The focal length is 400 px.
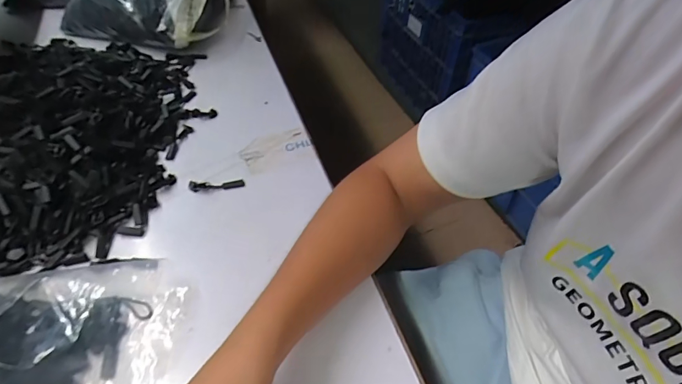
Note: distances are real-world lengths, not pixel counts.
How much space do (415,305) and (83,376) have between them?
321 mm

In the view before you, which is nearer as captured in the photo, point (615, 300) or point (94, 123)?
point (615, 300)

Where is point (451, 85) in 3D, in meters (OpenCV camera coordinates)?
(0.410, -0.395, 1.485)

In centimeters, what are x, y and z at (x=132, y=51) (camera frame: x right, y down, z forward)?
(-31.9, -21.5, 61.1)

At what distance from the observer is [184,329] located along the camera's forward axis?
0.347m

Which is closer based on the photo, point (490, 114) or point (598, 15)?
point (598, 15)

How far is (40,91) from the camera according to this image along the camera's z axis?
1.520ft

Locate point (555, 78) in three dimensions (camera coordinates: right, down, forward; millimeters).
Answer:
(128, -67, 237)

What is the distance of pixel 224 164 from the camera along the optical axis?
1.557ft

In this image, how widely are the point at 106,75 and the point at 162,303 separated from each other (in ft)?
1.191

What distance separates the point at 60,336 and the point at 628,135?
390 millimetres

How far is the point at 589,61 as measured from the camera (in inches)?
8.64

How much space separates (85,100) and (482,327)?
1.738 ft

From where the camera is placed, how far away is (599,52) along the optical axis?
216 millimetres

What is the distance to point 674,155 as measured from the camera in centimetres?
20.8

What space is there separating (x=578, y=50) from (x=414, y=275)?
0.342 m

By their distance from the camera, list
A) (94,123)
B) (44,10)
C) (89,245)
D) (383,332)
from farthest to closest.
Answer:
(44,10)
(94,123)
(89,245)
(383,332)

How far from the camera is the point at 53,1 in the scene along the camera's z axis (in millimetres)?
711

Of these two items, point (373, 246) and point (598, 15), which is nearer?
point (598, 15)

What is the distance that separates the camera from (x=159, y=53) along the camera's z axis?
613mm

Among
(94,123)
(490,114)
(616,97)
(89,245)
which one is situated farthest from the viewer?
(94,123)

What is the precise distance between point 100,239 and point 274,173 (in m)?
0.190

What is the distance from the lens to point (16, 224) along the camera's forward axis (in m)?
0.389
